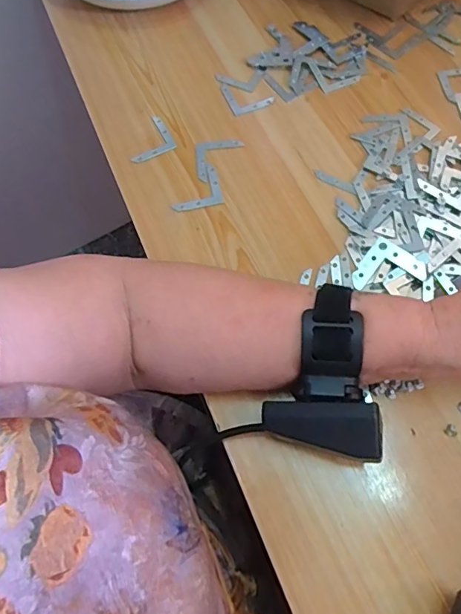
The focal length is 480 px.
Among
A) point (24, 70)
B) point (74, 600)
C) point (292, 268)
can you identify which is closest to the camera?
point (74, 600)

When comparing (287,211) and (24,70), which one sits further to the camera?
(24,70)

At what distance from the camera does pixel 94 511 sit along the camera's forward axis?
0.627ft

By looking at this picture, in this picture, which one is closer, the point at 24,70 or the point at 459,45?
the point at 459,45

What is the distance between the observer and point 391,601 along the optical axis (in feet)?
0.95

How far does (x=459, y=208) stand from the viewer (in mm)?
364

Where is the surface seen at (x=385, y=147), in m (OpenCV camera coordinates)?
(0.139, -0.144, 0.396)

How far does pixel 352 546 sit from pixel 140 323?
0.18m

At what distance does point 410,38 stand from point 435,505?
0.44 metres

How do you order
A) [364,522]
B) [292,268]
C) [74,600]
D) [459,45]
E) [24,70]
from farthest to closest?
[24,70] → [459,45] → [292,268] → [364,522] → [74,600]

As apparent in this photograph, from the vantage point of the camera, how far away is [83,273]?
290mm

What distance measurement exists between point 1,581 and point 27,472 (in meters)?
0.03

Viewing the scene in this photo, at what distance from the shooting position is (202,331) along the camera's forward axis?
28.9 cm

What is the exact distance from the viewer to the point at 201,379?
1.003 feet

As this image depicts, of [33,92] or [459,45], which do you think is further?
[33,92]

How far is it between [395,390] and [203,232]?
0.19m

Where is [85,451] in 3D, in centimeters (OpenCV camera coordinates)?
(-5.4, 5.2, 20.0)

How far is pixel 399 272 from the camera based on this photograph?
347 mm

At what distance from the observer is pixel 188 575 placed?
0.693ft

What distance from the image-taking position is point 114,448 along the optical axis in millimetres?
210

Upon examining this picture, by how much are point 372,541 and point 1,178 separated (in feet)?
2.06

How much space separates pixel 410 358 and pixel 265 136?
251mm

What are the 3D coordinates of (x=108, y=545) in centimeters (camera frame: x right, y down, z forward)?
(-4.2, 8.2, 19.0)
